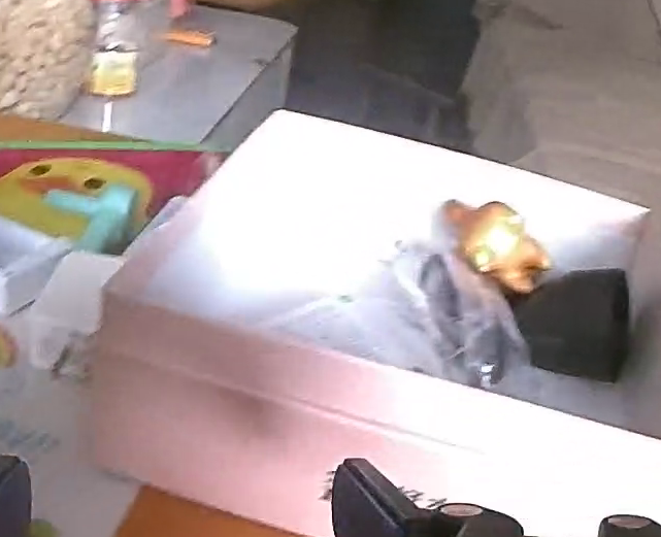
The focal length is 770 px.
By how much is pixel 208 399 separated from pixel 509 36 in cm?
171.0

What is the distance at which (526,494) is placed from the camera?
0.673 ft

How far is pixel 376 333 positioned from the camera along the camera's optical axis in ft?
0.952

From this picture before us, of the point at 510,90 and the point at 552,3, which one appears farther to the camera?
the point at 552,3

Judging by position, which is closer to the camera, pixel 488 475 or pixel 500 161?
pixel 488 475

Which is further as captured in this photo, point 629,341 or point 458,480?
point 629,341

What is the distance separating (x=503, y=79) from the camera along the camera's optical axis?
1485 mm

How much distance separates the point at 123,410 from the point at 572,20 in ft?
6.467

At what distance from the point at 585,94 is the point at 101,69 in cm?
84.4

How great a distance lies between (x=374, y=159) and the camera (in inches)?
14.66

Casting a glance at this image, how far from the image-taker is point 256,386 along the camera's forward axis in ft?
0.679

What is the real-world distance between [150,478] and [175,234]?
3.17 inches

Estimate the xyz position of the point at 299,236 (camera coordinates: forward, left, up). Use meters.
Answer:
(0.389, 0.015, 0.016)

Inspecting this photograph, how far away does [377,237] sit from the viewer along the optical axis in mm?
387

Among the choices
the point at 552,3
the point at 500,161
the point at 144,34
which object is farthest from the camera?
the point at 552,3

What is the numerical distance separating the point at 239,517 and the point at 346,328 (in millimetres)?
88

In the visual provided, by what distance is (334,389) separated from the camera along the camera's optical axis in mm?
203

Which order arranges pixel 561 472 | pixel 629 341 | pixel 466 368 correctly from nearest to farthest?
pixel 561 472 → pixel 466 368 → pixel 629 341

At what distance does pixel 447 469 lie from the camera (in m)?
0.207

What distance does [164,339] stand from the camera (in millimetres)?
207

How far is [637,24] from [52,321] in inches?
78.72

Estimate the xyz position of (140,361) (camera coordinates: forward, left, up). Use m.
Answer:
(0.211, 0.053, -0.026)

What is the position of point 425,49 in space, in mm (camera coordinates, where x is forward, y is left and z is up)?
(2224, -297, 644)
